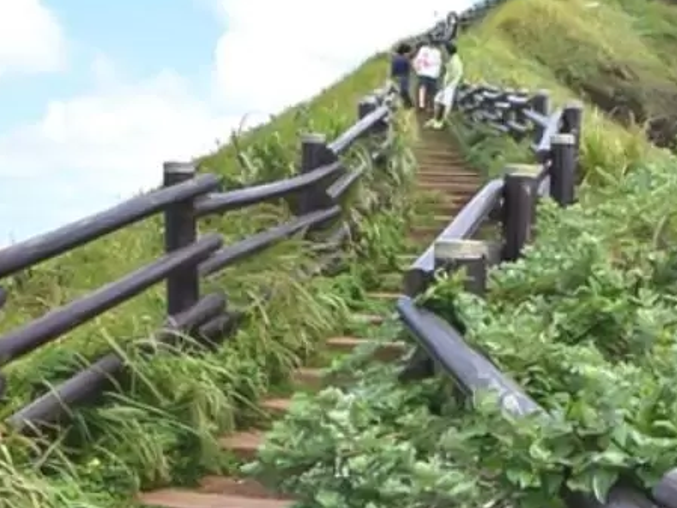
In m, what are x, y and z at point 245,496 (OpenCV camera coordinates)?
(-0.32, 0.83, 4.08)

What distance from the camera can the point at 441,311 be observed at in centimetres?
330

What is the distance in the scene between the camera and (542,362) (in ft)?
8.95

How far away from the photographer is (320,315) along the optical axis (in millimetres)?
5921

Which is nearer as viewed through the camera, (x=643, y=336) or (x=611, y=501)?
(x=611, y=501)

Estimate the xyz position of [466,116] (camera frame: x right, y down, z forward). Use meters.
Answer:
(1.64, -1.76, 15.18)

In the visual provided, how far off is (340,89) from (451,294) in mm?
18148

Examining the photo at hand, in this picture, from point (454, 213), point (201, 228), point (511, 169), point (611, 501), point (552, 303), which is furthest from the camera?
point (454, 213)

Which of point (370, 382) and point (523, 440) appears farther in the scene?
point (370, 382)

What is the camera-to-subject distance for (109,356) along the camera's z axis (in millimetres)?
4355

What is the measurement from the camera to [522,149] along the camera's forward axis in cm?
1251

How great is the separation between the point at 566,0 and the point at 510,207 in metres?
21.1

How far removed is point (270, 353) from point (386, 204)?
3896 mm

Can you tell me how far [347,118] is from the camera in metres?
11.5

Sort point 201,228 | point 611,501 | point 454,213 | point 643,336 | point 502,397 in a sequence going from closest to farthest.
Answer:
point 611,501 → point 502,397 → point 643,336 → point 201,228 → point 454,213

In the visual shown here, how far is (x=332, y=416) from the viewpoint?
305cm

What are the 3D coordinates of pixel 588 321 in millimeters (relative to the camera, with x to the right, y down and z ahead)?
(717, 194, 3343)

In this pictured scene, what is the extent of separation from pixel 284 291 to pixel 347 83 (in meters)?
16.1

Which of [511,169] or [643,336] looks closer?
[643,336]

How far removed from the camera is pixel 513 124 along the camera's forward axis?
13947mm

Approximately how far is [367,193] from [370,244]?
2.64 ft

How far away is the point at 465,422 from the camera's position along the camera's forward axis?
2.38 metres

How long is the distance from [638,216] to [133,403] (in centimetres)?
227
